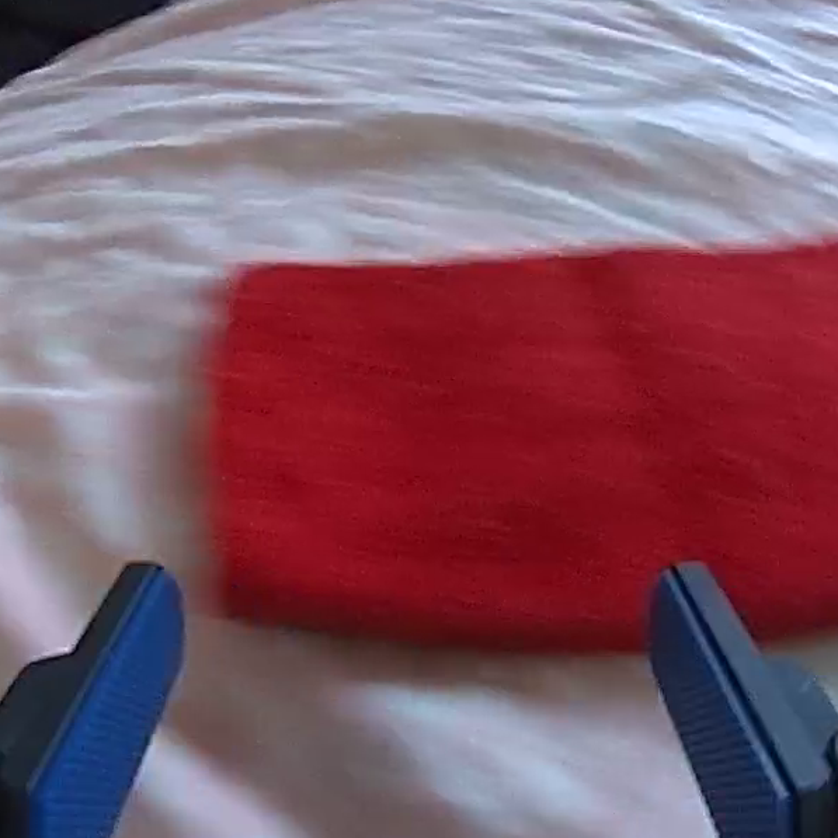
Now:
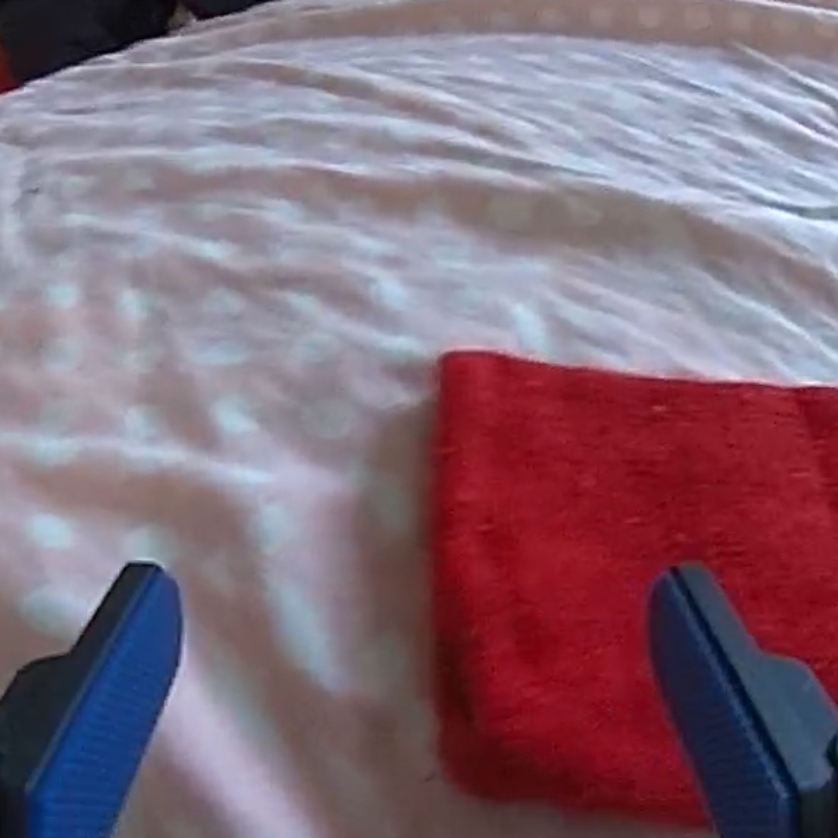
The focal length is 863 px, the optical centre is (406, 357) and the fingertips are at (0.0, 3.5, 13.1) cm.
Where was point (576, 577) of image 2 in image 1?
[337, 434]
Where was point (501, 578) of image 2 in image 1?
[265, 441]
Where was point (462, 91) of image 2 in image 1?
[282, 59]
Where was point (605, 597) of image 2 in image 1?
[367, 448]
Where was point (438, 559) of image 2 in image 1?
[218, 436]
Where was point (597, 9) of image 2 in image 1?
out of view
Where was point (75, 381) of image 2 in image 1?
out of view
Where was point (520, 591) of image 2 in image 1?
[282, 450]
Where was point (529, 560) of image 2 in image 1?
[292, 424]
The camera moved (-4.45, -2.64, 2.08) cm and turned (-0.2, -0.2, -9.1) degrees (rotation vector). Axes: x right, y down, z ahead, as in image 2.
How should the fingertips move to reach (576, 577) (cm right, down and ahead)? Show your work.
In image 1: (337, 434)
Lens distortion: small
With the camera's turn undone = (337, 434) rotated by (0.2, 0.2, 9.1) degrees = (329, 419)
Shift in x = 329 - 576 = -247 px
Pixels from centre = 329 - 406 = -77 px
Depth = (focal length × move right - pixels from centre × move ahead) / shift = (863 × (-4.45) - (-77) × 2.08) / (-247) = (-3840.35 - (-160.16)) / (-247) = -3680.19 / (-247) = 14.9 cm
Right of the camera = (x - centre x) × depth / focal length = (576 - 406) × 14.9 / 863 = 2.9 cm
Down from the camera = (y - centre y) × depth / focal length = (577 - 357) × 14.9 / 863 = 3.8 cm
From the fingertips = (right, down, depth) - fingertips = (2.9, 3.8, 14.9) - (0.0, 3.5, 13.1) = (2.9, 0.3, 1.8) cm
Would the fingertips close on that exact spot? no
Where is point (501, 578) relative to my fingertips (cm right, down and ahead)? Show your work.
In image 1: (265, 441)
Lens distortion: small
With the camera's turn undone = (265, 441) rotated by (0.2, 0.2, 9.1) degrees = (257, 415)
Shift in x = 257 - 501 = -244 px
Pixels from centre = 257 - 406 = -149 px
Depth = (focal length × move right - pixels from centre × move ahead) / shift = (863 × (-4.45) - (-149) × 2.08) / (-244) = (-3840.35 - (-309.92)) / (-244) = -3530.43 / (-244) = 14.5 cm
Right of the camera = (x - centre x) × depth / focal length = (501 - 406) × 14.5 / 863 = 1.6 cm
Down from the camera = (y - centre y) × depth / focal length = (578 - 357) × 14.5 / 863 = 3.7 cm
From the fingertips = (right, down, depth) - fingertips = (1.6, 3.7, 14.5) - (0.0, 3.5, 13.1) = (1.6, 0.2, 1.4) cm
Would the fingertips close on that exact spot? maybe
